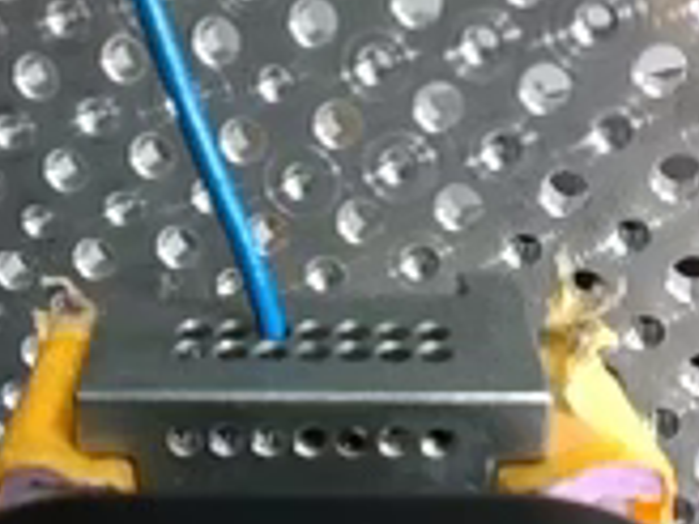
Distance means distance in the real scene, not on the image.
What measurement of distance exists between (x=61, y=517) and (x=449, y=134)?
16.8 centimetres

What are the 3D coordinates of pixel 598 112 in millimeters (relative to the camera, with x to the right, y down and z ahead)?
(46, -27, 236)

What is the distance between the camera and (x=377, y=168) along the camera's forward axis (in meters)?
0.250

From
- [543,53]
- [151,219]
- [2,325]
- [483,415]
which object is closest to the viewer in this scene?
[483,415]

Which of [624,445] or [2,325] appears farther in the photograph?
[2,325]

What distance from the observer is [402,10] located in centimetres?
23.7

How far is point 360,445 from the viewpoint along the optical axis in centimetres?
11.9

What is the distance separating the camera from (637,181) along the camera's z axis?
0.239 metres

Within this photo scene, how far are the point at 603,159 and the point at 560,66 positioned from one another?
0.019 m

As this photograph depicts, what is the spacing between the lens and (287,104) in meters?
0.249

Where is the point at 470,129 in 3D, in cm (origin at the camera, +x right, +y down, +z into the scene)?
(2.3, -2.5, 24.3)

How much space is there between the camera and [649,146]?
0.774ft

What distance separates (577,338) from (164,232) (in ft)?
0.486

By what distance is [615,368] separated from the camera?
25.2cm

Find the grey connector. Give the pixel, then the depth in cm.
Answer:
(304, 372), 11.9 cm

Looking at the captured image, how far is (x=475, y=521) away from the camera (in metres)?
0.086

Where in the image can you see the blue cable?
(155, 19)

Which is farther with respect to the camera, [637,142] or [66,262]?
[66,262]

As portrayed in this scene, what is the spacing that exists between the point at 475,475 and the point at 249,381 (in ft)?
0.075
